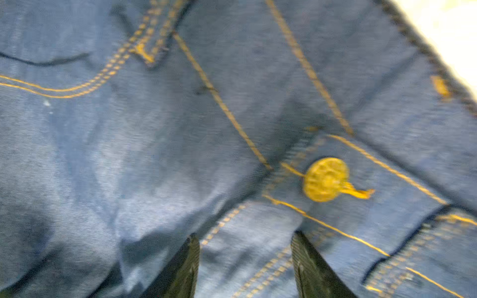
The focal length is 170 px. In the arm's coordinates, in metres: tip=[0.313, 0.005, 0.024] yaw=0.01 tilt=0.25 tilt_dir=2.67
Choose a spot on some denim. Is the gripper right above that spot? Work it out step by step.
Denim: pixel (131, 168)
Spot straight below the gripper: (246, 224)
Error right in the image ~ -0.080 m
Error up in the image ~ 0.029 m
Image right, in the arm's axes = (cos(yaw), sin(yaw)) = (cos(0.01), sin(0.01)) = (1.000, 0.010)
Image up, in the arm's axes = (-sin(yaw), cos(yaw)) = (-0.010, 1.000)
Move = error right * image right + error up * image up = -0.080 * (1.000, 0.010) + 0.029 * (-0.010, 1.000) = (-0.080, 0.028) m
Goal = tip + move = (0.313, 0.005) + (-0.080, 0.028) = (0.233, 0.033) m
Length of the move = sqrt((-0.080)**2 + 0.028**2) = 0.085 m
Lined up (within 0.02 m)? 0.085 >= 0.02, so no
